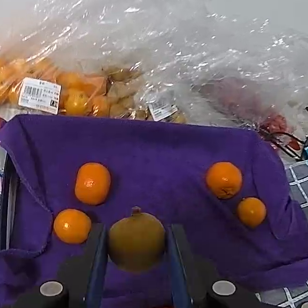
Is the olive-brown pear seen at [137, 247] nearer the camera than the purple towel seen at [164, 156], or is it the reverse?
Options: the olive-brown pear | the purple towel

the olive-brown pear

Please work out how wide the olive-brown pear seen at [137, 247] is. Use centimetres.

2.5 centimetres

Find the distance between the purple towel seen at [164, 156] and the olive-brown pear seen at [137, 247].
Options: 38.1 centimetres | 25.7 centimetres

25.7 centimetres

